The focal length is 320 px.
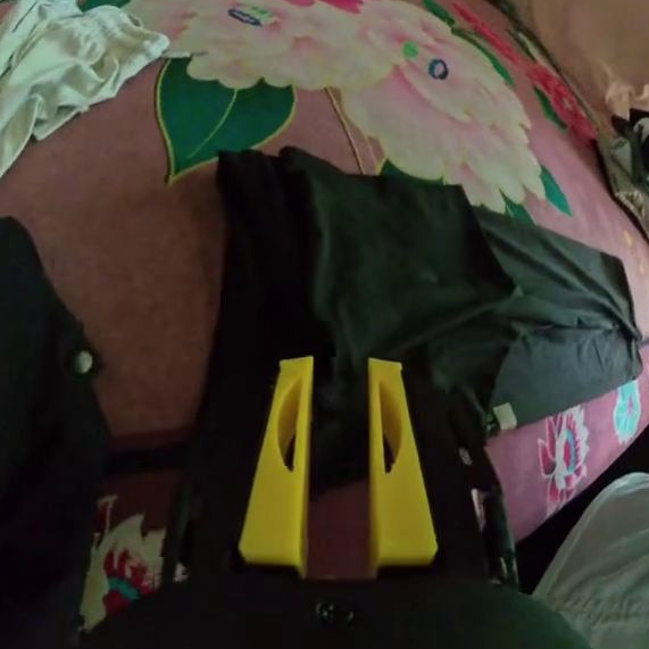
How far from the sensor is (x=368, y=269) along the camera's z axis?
27.4cm

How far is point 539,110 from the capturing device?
1.996 feet

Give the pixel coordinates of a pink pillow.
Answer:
[634, 32]

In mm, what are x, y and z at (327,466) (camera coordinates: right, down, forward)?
(2, 104, 221)

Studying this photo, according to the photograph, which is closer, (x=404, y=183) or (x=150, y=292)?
(x=150, y=292)

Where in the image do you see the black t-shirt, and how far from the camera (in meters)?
(393, 291), 0.279 meters

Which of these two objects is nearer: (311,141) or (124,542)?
(124,542)

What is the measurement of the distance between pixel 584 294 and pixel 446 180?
0.312 meters

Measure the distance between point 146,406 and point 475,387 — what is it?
28.1cm

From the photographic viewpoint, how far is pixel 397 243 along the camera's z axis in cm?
29.6

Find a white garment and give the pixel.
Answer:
(42, 63)

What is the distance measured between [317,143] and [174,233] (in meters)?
0.172

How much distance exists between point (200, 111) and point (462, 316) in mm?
327

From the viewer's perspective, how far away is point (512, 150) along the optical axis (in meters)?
0.459

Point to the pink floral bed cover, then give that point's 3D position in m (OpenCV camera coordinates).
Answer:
[130,265], at (-0.144, -0.047, 0.214)

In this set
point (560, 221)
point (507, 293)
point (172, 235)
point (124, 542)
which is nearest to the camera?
point (124, 542)

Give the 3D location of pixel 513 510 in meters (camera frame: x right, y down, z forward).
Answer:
(0.216, 0.207, 0.283)

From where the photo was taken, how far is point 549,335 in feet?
1.163

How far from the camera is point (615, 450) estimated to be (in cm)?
41.0

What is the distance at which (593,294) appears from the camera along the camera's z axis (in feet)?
1.439

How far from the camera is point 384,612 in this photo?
1.54 inches
